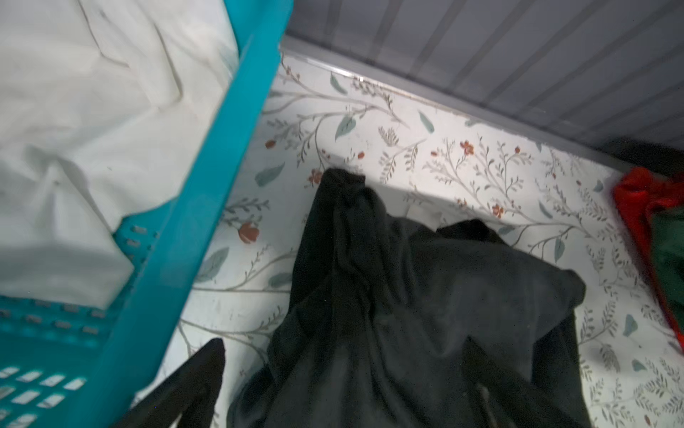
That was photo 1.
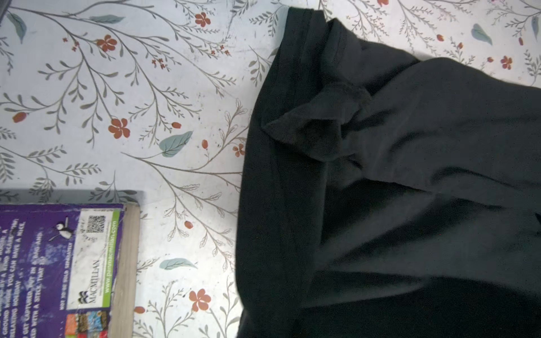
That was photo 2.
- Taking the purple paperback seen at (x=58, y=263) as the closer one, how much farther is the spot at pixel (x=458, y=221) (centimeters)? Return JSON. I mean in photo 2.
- {"value_cm": 5.3}
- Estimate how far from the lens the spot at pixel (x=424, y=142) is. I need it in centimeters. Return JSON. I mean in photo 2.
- {"value_cm": 19.6}
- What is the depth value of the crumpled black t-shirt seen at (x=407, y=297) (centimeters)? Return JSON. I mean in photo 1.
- {"value_cm": 13.2}
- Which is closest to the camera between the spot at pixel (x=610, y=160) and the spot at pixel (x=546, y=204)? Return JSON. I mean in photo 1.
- {"value": "spot at pixel (x=546, y=204)"}
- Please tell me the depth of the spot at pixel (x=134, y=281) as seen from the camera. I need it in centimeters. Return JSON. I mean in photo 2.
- {"value_cm": 16.4}
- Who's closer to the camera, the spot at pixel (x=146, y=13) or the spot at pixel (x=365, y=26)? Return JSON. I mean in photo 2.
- {"value": "spot at pixel (x=146, y=13)"}
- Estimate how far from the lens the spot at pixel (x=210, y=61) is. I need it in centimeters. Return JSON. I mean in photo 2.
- {"value_cm": 18.8}
